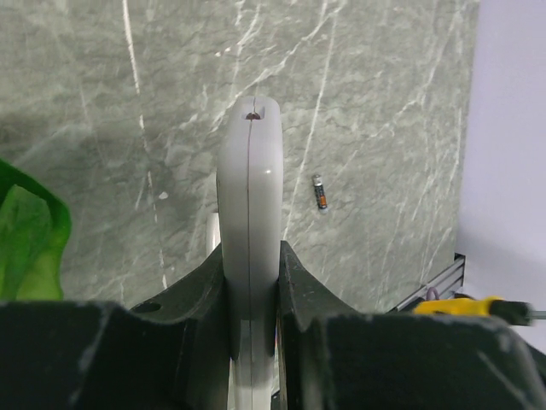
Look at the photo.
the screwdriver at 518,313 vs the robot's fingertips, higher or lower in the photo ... lower
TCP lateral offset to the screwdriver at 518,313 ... right 13.4 centimeters
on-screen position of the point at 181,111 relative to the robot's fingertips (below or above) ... above
